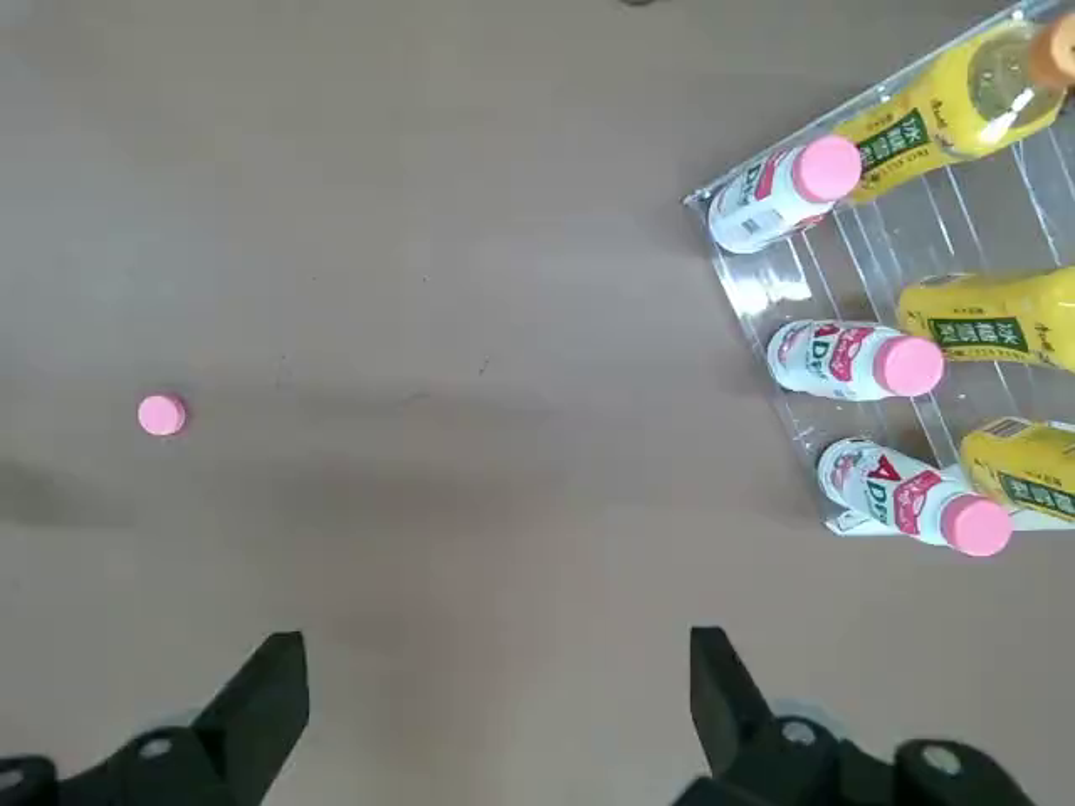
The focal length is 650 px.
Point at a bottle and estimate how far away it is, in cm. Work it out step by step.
Pixel: (870, 479)
Edge pixels: (900, 530), (929, 466)
Size in the image = sqrt((929 - 900)^2 + (530 - 466)^2) = 70 px
Actual size: about 5.3 cm
Depth = focal length * actual size / size in the image = 650 * 5.3 / 70 = 49.2 cm
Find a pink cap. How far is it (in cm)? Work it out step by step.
Pixel: (827, 172)
Edge pixels: (805, 148), (849, 192)
Size in the image = sqrt((849 - 805)^2 + (192 - 148)^2) = 62 px
Actual size: about 3.9 cm
Depth = focal length * actual size / size in the image = 650 * 3.9 / 62 = 40.9 cm
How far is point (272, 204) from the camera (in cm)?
60.2
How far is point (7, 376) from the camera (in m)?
0.626
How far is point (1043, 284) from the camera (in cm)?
36.6
